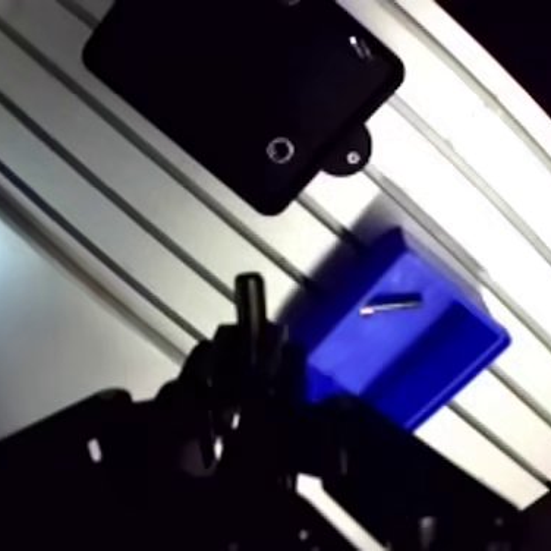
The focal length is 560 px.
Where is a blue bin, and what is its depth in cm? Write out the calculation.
Position in the image: (431, 345)
Opposite edges: (330, 280), (445, 404)
Size in the image = √((445 - 330)² + (404 - 280)²) = 169 px
Actual size ≈ 13.1 cm
Distance = focal length × actual size / size in the image = 560 × 13.1 / 169 = 43.4 cm
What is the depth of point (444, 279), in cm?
36.9
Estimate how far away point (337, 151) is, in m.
0.39
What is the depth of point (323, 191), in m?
0.41
